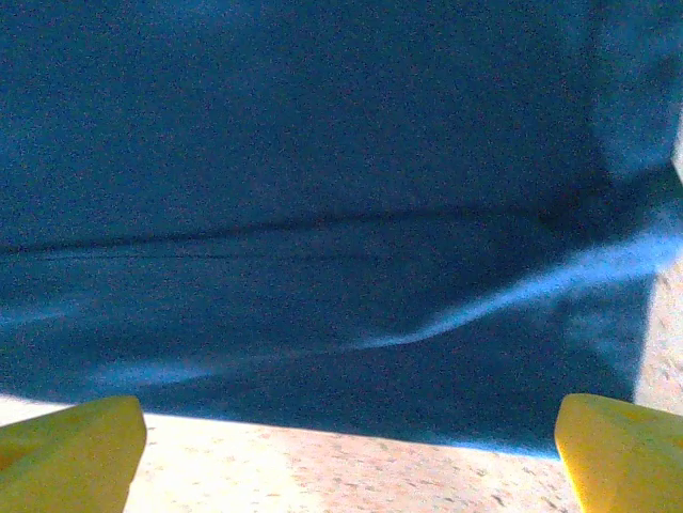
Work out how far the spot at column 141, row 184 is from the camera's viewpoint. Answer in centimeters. It's roughly 18.2 centimeters from the lens.
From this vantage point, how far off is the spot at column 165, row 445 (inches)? Roughly 8.7 inches from the viewpoint.
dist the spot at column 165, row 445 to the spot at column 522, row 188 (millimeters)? Straight line: 213 millimeters.
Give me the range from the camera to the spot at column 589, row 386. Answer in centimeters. It's about 15.9 centimeters away.
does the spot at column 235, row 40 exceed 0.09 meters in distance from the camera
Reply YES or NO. YES
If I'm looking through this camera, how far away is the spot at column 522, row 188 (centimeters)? Approximately 14.7 centimeters.
